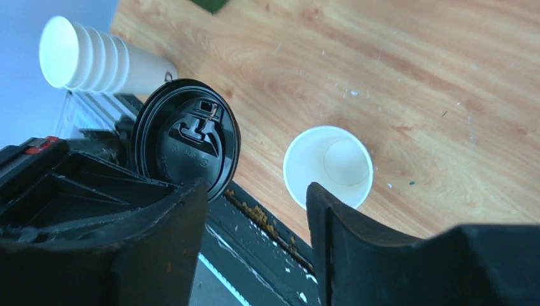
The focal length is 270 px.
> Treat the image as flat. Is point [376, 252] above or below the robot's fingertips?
In the image, point [376, 252] is below the robot's fingertips.
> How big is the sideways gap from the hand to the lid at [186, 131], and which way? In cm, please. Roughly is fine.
About 5 centimeters left, I think.
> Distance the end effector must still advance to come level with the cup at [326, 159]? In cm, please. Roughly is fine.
15 centimeters more.
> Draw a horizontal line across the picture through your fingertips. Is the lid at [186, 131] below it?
No.
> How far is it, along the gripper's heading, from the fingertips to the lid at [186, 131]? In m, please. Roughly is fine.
That'd be 0.05 meters.
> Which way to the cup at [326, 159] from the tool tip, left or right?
Right, as far as I can tell.
